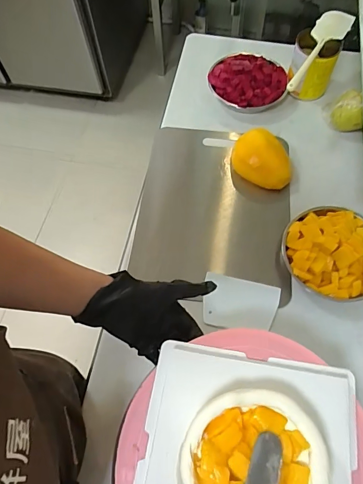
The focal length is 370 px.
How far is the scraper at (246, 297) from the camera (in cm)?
64.0
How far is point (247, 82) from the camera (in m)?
0.836
